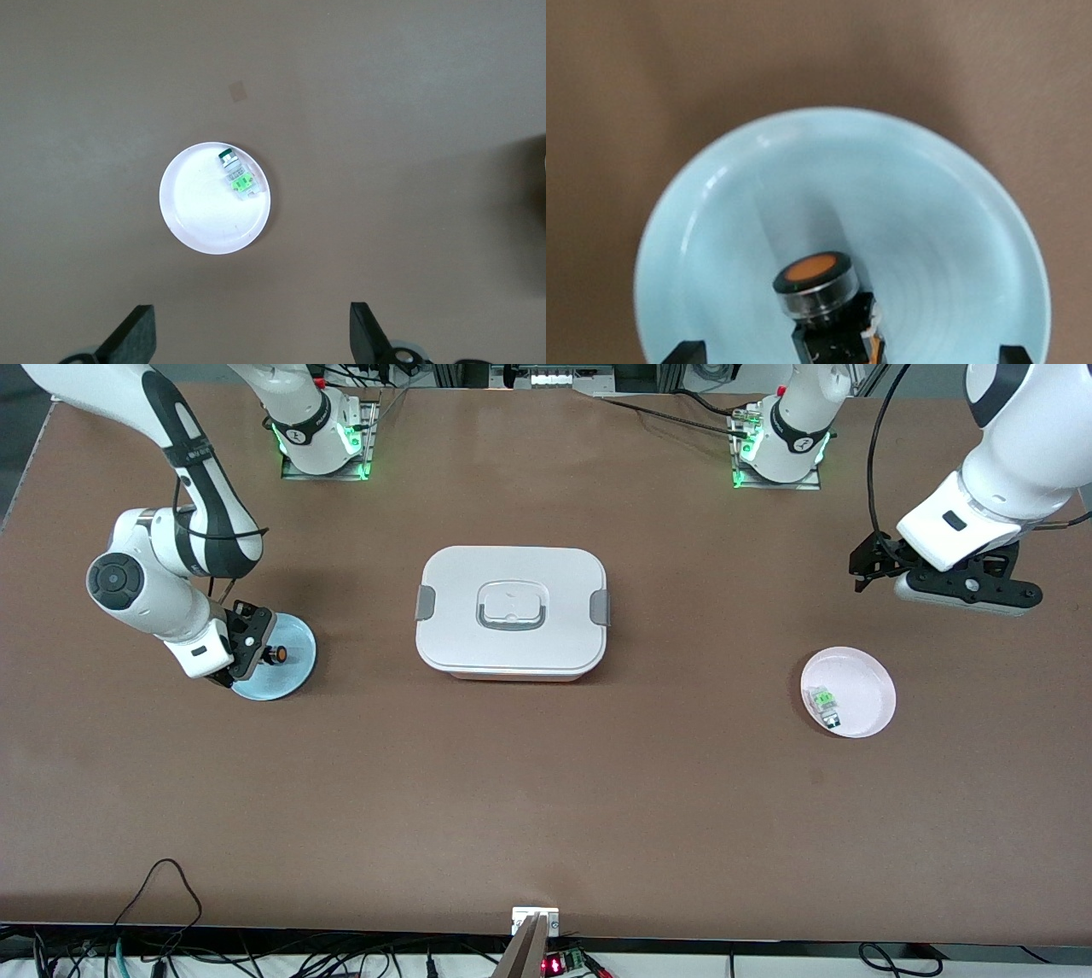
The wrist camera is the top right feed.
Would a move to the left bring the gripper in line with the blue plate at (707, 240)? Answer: yes
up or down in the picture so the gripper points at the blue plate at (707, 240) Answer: up
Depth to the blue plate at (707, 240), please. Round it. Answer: around 0.23 metres
